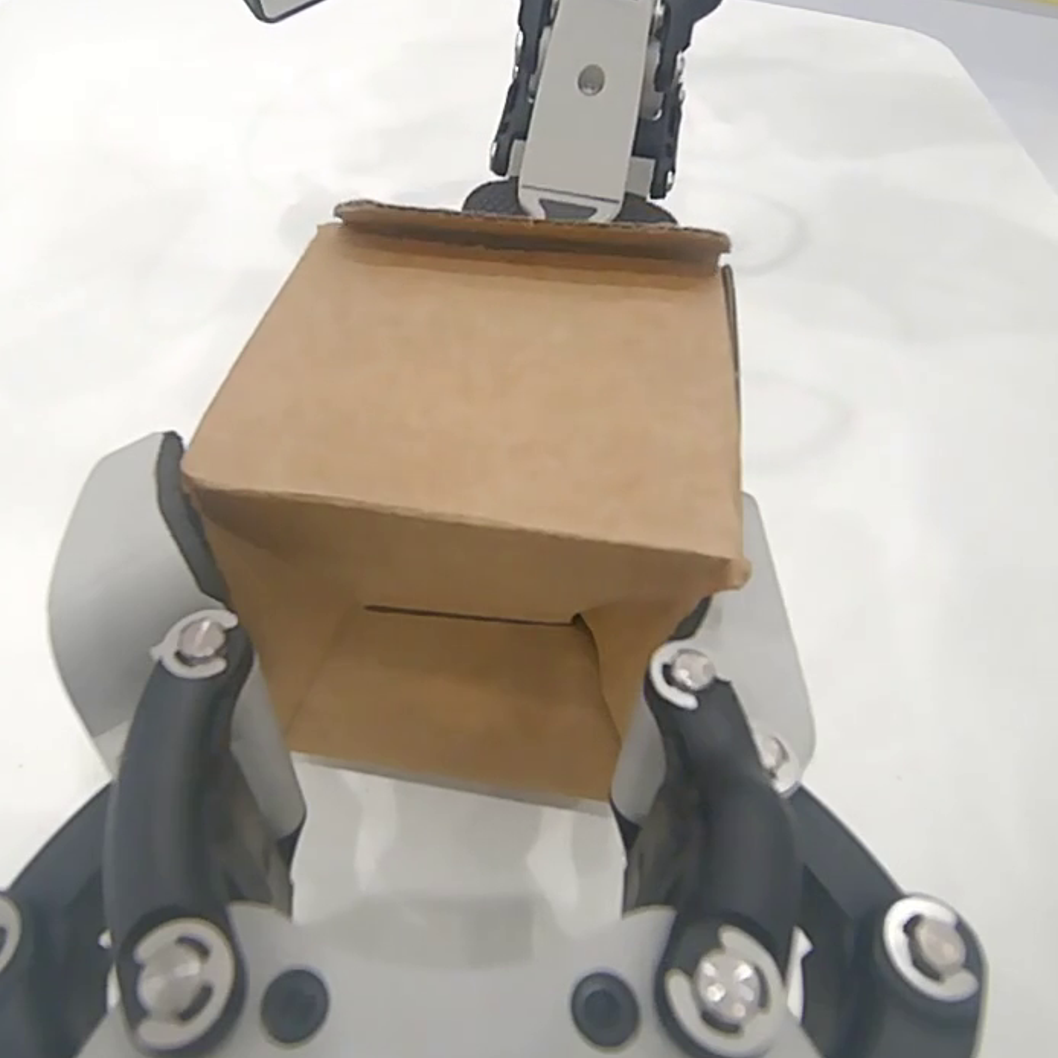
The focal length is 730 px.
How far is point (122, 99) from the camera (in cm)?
34.6
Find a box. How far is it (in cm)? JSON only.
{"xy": [462, 467], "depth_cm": 10.4}
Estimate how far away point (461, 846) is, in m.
0.152
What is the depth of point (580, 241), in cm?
13.1
